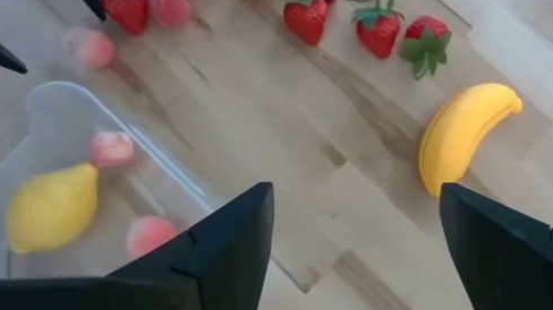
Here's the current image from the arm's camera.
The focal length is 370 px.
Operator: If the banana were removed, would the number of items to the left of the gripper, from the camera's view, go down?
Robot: no
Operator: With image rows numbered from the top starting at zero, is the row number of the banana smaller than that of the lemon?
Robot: yes
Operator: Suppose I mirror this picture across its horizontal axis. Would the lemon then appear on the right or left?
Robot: left
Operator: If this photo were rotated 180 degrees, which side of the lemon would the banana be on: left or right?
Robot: left
